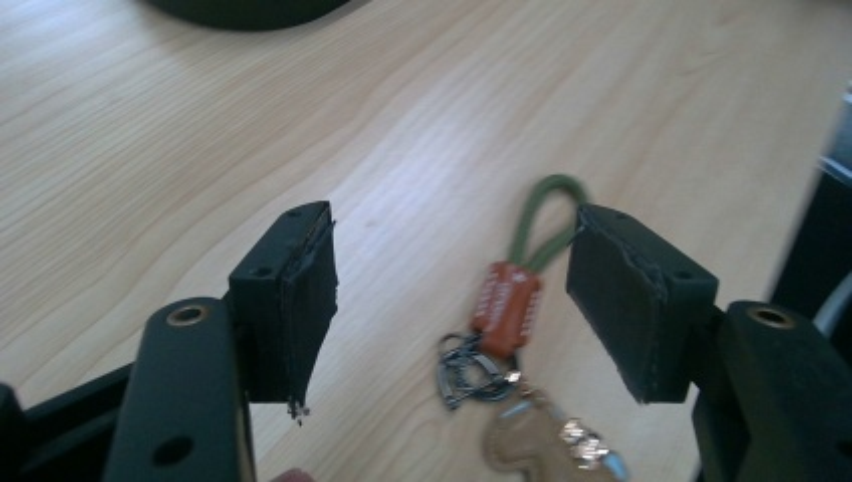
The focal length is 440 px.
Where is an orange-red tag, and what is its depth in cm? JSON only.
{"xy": [505, 316], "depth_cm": 18.9}
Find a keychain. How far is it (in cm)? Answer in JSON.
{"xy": [539, 442], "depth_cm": 17.4}
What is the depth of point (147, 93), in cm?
21.6
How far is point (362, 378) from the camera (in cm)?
17.8
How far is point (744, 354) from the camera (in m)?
0.06
